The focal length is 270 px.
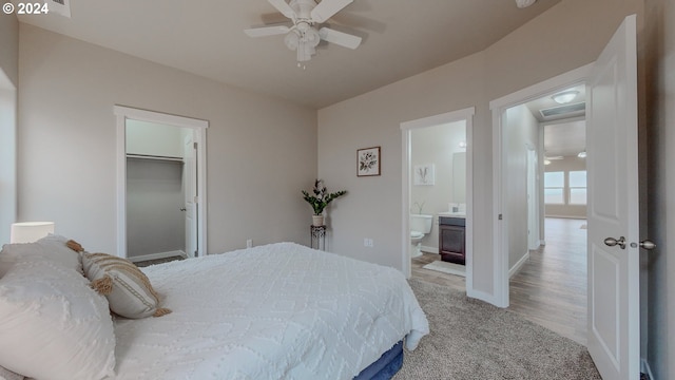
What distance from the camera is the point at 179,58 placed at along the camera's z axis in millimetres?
2887

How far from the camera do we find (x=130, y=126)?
4.22 m

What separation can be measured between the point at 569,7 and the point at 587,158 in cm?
119

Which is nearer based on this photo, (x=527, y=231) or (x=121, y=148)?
(x=121, y=148)

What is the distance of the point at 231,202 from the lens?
11.8 ft

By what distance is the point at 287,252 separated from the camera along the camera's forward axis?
2348 millimetres

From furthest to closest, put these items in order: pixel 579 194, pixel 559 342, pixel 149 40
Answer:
pixel 579 194
pixel 149 40
pixel 559 342

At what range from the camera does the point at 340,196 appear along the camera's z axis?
14.3 ft

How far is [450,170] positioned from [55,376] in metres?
5.38

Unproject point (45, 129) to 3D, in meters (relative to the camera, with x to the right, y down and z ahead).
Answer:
(-2.59, -0.54, 2.38)

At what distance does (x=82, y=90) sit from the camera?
256 centimetres

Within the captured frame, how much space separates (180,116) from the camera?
314 cm

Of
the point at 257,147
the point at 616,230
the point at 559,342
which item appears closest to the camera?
the point at 616,230

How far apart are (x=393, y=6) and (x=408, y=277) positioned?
3.00 meters

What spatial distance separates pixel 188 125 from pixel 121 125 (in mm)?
634

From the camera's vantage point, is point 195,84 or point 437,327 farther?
point 195,84

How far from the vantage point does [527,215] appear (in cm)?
456

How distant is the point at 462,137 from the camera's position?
5203mm

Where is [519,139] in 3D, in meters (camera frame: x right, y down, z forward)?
(2.70, -0.74, 3.98)

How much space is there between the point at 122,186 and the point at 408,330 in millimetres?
3015

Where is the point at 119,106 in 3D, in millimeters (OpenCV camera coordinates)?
(-2224, -856, 2740)

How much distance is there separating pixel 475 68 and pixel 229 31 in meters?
2.50

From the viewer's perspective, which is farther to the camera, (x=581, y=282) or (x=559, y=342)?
(x=581, y=282)
